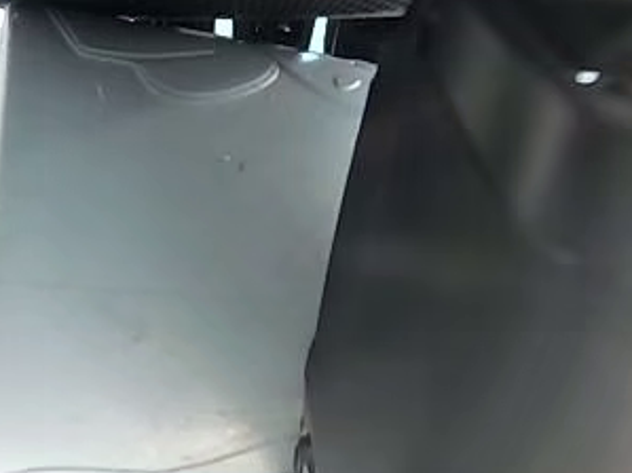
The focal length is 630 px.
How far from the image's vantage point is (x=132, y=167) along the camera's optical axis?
0.075m

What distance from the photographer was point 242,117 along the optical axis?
0.257ft

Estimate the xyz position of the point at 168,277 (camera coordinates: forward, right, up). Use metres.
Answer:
(0.077, -0.018, -0.005)

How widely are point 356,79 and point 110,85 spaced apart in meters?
0.031

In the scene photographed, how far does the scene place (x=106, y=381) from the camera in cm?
7.7

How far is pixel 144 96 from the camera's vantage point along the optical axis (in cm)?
7.6

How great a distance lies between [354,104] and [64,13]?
38mm

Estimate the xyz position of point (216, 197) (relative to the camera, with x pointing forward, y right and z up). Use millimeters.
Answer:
(77, -12, 5)

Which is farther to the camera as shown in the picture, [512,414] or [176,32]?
[176,32]

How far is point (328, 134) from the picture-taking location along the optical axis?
0.080m

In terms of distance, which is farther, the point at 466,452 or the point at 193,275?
the point at 193,275

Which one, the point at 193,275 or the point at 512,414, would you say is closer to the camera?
the point at 512,414

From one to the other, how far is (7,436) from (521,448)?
6.0cm

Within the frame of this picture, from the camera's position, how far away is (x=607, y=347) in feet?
0.163

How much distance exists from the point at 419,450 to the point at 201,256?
0.110 feet

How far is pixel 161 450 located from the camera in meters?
0.079

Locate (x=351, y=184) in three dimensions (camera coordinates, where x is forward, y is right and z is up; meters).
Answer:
(0.067, 0.004, 0.005)

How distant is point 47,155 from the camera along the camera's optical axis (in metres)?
0.072

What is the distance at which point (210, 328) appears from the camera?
0.256 feet
